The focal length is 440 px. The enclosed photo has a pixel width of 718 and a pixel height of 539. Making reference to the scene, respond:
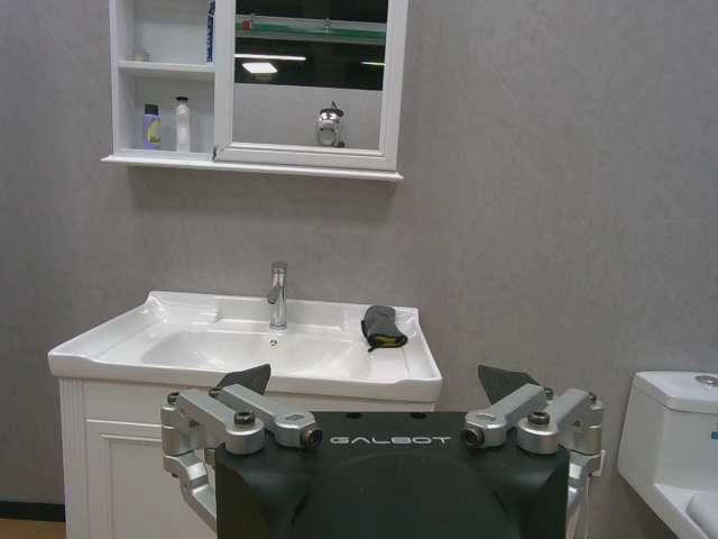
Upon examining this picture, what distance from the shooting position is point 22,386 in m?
1.326

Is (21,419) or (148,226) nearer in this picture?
(148,226)

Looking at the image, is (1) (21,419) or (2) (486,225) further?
(1) (21,419)

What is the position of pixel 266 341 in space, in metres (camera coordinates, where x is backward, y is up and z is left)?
(-1.165, -0.184, 0.231)

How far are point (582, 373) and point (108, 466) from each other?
122.0 centimetres

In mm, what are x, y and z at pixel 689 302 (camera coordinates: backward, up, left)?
(-1202, -83, -929)

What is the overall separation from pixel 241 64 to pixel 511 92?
694 mm

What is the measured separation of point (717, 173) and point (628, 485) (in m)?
0.918

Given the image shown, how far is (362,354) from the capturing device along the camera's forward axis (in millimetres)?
1081

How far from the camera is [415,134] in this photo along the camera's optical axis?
1.174 metres

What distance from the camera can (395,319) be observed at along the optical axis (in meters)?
1.201

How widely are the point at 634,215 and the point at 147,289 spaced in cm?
137.4

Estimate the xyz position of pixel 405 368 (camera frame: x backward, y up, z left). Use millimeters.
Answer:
(-978, -215, -115)

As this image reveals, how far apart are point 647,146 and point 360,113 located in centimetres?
76.1

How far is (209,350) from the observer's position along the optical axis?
114.3 cm

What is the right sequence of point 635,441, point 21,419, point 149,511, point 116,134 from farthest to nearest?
point 21,419, point 635,441, point 116,134, point 149,511

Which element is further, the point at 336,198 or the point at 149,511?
the point at 336,198

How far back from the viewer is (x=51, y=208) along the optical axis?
4.050 ft

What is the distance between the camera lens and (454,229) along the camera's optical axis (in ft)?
3.976

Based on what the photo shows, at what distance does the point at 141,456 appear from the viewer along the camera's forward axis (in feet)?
2.889

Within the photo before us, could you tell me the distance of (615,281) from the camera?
1206 mm

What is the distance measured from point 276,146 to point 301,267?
0.339 meters

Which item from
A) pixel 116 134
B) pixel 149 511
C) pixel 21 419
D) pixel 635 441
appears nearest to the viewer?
pixel 149 511
